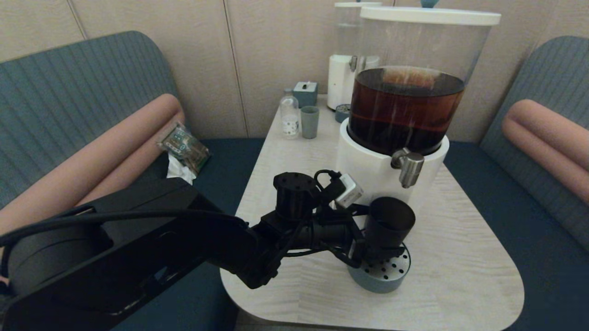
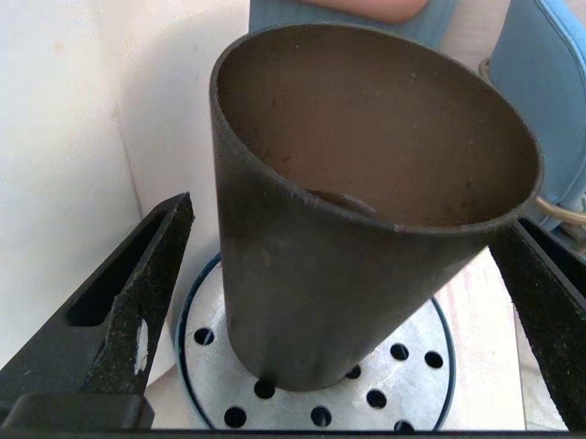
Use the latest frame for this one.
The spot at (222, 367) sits 15.1 cm from the camera.
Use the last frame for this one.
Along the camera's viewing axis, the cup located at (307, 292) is 8.7 cm out.
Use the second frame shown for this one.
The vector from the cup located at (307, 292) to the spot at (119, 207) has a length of 5.1 cm.
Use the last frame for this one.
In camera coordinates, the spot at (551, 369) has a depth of 8.3 cm.
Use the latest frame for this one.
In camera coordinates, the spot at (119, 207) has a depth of 9.8 cm.
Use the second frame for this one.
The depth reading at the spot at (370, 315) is 9.3 cm.
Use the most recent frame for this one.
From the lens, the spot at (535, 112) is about 67.4 cm away.
